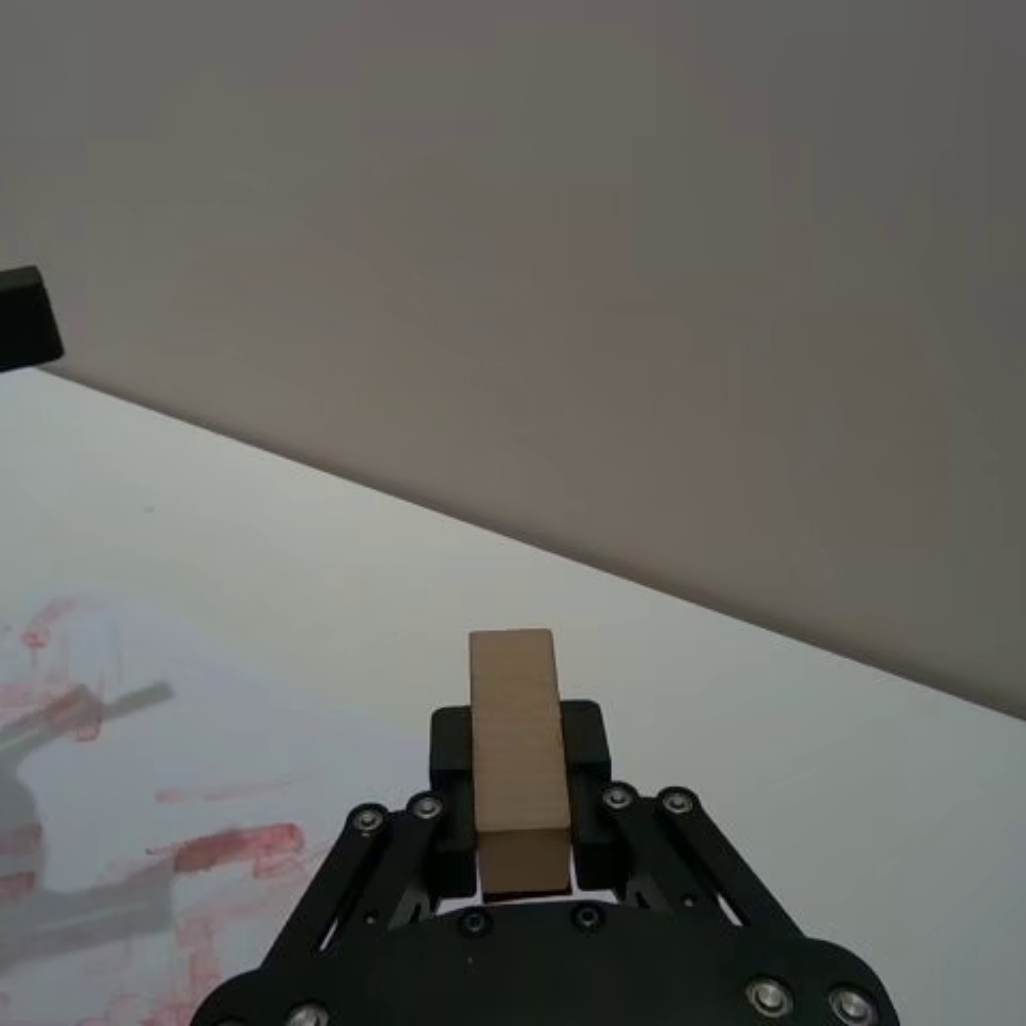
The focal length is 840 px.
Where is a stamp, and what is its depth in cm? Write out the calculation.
Position in the image: (518, 749)
Edges: (471, 766), (565, 760)
Size in the image = sqrt((565 - 471)^2 + (766 - 760)^2) = 94 px
True size ≈ 1.7 cm
Distance = focal length * true size / size in the image = 840 * 1.7 / 94 = 15.2 cm
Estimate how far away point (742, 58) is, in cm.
33.4
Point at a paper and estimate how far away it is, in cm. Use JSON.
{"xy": [7, 791], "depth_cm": 29.4}
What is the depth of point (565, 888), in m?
0.15
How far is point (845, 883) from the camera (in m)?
0.28
